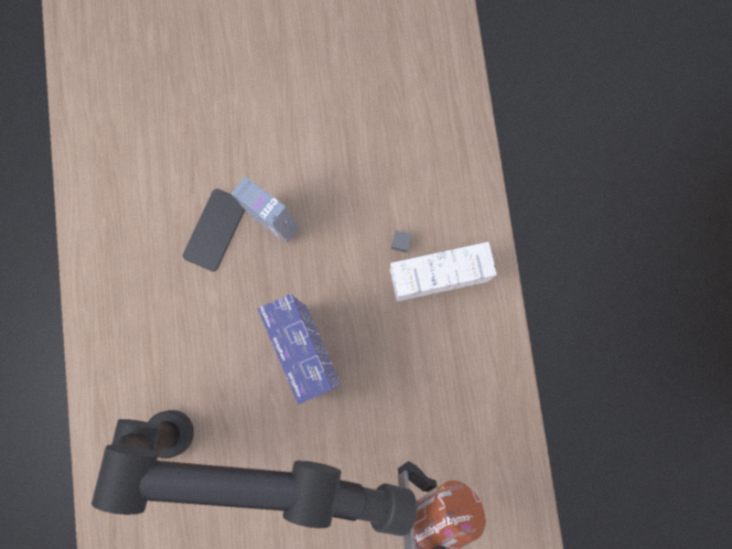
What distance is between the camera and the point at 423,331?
50.01 inches

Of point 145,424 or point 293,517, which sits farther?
point 145,424

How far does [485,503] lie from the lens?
4.019ft

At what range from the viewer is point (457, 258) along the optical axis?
1.183m

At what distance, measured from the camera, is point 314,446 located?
4.087 feet

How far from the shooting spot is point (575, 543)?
6.535 feet

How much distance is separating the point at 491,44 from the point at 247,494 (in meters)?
1.819

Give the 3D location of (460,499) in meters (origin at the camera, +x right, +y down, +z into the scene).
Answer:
(0.140, 0.331, 0.968)

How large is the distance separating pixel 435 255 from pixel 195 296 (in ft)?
1.567

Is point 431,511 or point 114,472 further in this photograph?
point 431,511

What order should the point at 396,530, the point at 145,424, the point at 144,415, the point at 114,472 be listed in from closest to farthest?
the point at 114,472, the point at 396,530, the point at 145,424, the point at 144,415

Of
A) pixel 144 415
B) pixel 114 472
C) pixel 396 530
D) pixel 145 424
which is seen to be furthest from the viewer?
pixel 144 415

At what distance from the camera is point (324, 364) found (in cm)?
108.0

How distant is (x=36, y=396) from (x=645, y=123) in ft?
7.083

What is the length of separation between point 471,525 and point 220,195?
772mm

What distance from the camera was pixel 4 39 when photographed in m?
2.251

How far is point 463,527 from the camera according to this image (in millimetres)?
938

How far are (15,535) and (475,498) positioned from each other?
5.563 ft

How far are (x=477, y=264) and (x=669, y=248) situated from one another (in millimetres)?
1207

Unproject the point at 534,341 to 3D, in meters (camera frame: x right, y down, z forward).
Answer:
(0.534, 0.213, 2.075)

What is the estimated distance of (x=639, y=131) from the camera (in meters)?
2.159

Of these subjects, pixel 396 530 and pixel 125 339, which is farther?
pixel 125 339

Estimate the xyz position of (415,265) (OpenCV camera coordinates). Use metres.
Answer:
(0.090, -0.016, 1.182)
